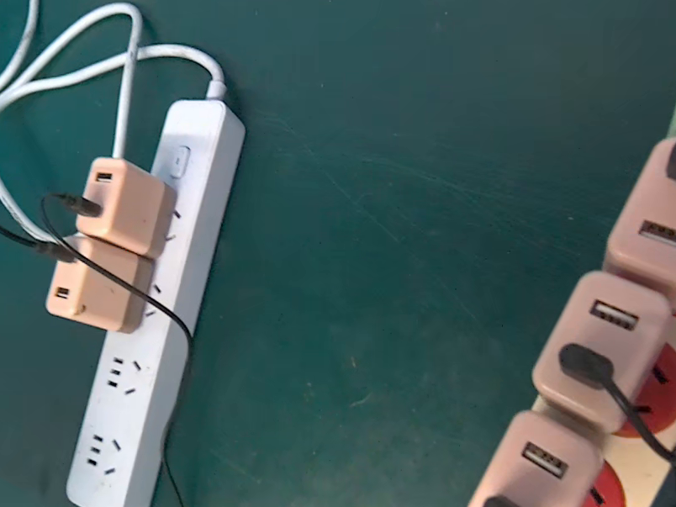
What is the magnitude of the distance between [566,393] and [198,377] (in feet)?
0.674

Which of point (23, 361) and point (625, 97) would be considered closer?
point (625, 97)

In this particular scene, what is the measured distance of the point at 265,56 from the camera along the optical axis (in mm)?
368

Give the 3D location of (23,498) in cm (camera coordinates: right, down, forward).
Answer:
(-20.9, 15.1, 34.0)

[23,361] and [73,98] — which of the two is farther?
[73,98]

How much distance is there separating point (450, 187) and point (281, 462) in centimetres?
15.6

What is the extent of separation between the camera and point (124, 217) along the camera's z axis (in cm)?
29.0

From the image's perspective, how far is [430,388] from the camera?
271mm

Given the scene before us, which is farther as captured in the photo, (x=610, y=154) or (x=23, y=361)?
(x=23, y=361)

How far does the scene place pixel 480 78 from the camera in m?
0.309

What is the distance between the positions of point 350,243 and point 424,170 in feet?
0.167

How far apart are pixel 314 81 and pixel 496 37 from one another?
10.1 cm

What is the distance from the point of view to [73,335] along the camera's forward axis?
1.192ft

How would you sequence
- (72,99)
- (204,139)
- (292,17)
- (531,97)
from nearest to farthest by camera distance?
1. (531,97)
2. (204,139)
3. (292,17)
4. (72,99)

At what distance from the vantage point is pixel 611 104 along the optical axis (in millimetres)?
282

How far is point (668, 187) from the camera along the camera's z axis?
192 mm

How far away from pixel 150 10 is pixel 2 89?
0.541ft

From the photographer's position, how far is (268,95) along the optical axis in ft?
1.176

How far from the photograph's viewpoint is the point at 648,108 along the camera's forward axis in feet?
0.903

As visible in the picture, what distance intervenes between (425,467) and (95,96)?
0.345 metres

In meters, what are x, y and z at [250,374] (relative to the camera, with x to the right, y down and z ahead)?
(-0.049, 0.063, 0.307)

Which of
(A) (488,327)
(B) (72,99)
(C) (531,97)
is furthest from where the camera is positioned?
(B) (72,99)

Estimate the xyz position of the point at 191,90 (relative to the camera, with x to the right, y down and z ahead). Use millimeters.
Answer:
(-102, -102, 384)
